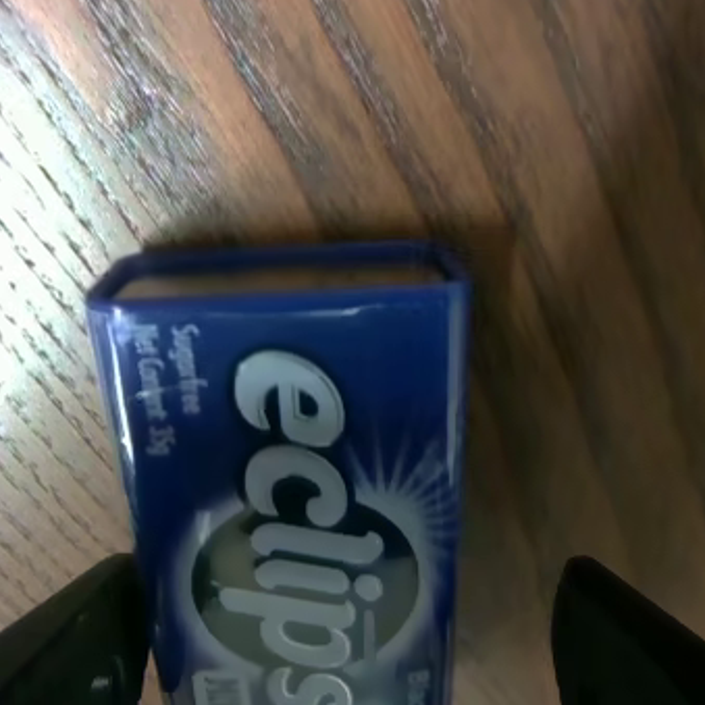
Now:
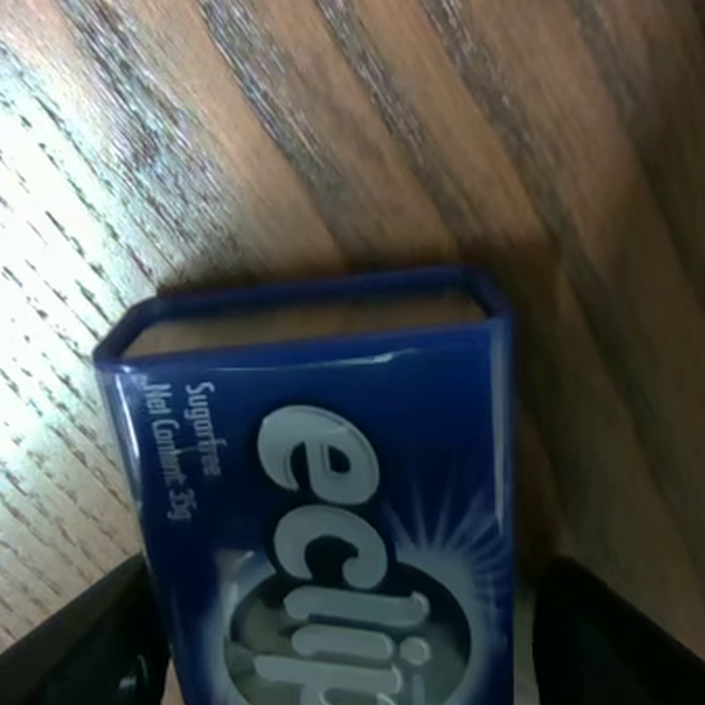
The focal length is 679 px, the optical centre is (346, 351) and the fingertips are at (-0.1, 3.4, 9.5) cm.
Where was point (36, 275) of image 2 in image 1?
[26, 226]
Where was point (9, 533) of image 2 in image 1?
out of view
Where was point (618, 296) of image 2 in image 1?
[567, 279]
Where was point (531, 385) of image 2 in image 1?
[483, 353]
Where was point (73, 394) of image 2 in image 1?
[55, 342]
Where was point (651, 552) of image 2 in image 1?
[586, 517]
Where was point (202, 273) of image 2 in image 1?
[186, 233]
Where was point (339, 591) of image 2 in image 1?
[301, 528]
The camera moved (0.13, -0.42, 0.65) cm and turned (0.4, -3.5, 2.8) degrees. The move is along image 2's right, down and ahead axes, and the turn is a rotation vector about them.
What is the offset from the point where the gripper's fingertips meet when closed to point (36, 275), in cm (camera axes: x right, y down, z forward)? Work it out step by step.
Match in image 1: (26, 226)
Lens distortion: small
Corrected for the turn = (26, 226) rotated by (-0.4, 3.5, -2.8) degrees = (70, 248)
Shift in x = 70 − 36 = 34 px
Pixels from centre = 70 − 346 = -276 px
Depth = (focal length × move right − pixels from centre × move ahead) ÷ shift = (679 × 0.13 − (-276) × 0.65) ÷ 34 = (88.27 − (-179.4)) ÷ 34 = 267.67 ÷ 34 = 7.9 cm
Right of the camera = (x − centre x) × depth ÷ focal length = (36 − 346) × 7.9 ÷ 679 = -3.6 cm
Down from the camera = (y − centre y) × depth ÷ focal length = (275 − 351) × 7.9 ÷ 679 = -0.9 cm
Offset = (right, down, depth) − fingertips = (-3.6, -0.9, 7.9) − (-0.1, 3.4, 9.5) = (-3.5, -4.3, -1.6) cm
Between the fingers? no
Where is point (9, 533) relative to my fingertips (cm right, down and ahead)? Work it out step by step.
Match in image 1: out of view, so can't triangulate
Depth ≈ 9.3 cm
Right of the camera = (x − centre x) × depth ÷ focal length = (9 − 346) × 9.3 ÷ 679 = -4.6 cm
Down from the camera = (y − centre y) × depth ÷ focal length = (533 − 351) × 9.3 ÷ 679 = 2.5 cm
Offset = (right, down, depth) − fingertips = (-4.6, 2.5, 9.3) − (-0.1, 3.4, 9.5) = (-4.5, -0.9, -0.2) cm
Between the fingers? maybe
